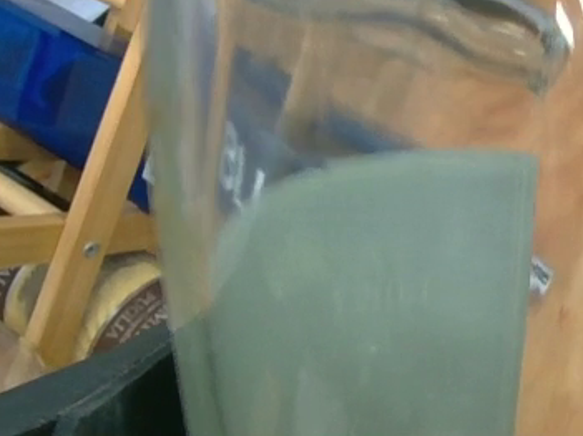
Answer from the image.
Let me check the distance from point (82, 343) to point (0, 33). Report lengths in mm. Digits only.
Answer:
169
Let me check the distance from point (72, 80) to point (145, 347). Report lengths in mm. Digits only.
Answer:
304
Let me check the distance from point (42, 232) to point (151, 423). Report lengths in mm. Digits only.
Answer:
227
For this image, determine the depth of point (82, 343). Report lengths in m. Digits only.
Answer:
0.362
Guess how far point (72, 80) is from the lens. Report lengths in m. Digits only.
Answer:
0.396
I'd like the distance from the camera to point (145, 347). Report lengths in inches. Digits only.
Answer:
4.6
